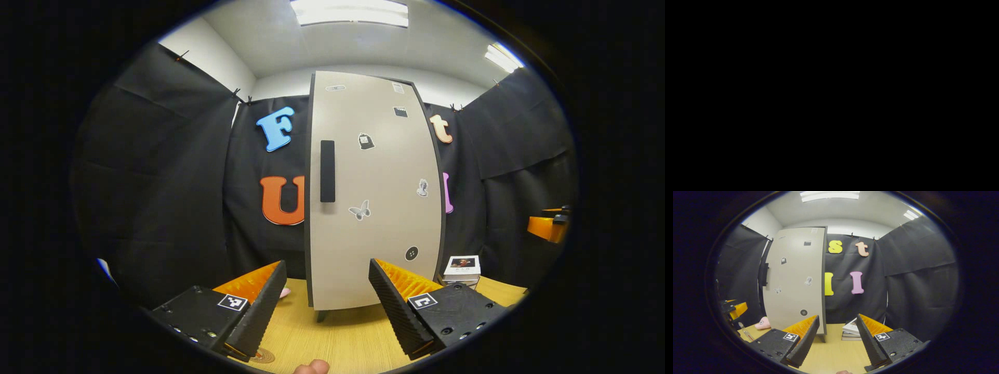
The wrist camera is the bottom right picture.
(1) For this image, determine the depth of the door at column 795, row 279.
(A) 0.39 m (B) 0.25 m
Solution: A
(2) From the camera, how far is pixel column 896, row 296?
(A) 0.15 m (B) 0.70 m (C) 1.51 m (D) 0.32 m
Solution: B
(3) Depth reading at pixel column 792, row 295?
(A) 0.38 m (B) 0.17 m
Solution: A
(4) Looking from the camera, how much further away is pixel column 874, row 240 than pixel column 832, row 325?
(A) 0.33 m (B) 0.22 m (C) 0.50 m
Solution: B
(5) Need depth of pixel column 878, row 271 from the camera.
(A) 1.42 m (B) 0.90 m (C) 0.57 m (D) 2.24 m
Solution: B
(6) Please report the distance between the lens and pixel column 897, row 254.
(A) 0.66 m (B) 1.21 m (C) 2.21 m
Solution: A
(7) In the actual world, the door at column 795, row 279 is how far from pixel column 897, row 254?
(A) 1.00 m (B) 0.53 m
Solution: A
